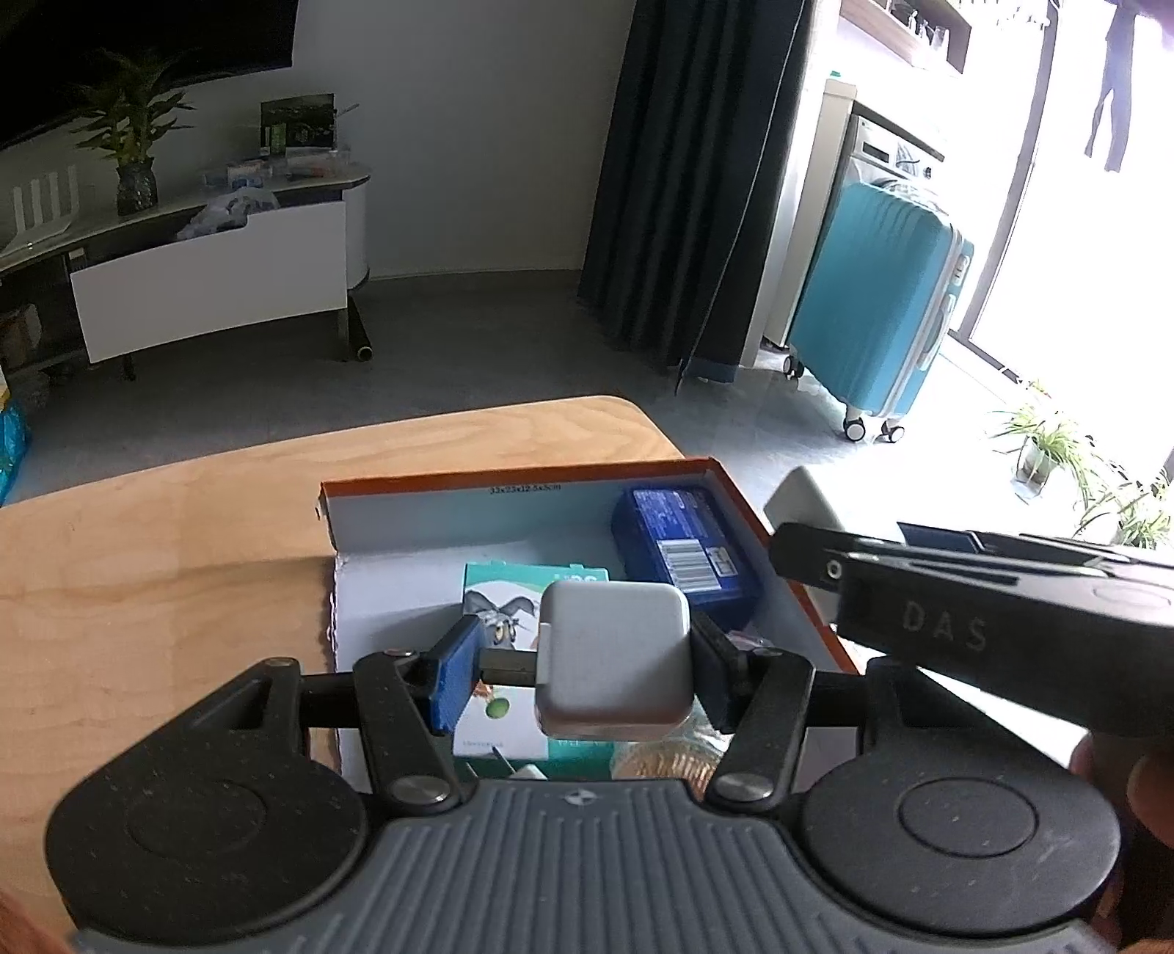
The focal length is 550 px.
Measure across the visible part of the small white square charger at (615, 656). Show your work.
True size ~ 3.9 cm
Opposite edges: (614, 740), (616, 581)
Apparent size = sqrt((616 - 614)**2 + (740 - 581)**2) = 159 px
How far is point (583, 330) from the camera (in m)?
1.405
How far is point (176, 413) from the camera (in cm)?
90.4
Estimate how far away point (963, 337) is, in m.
1.992
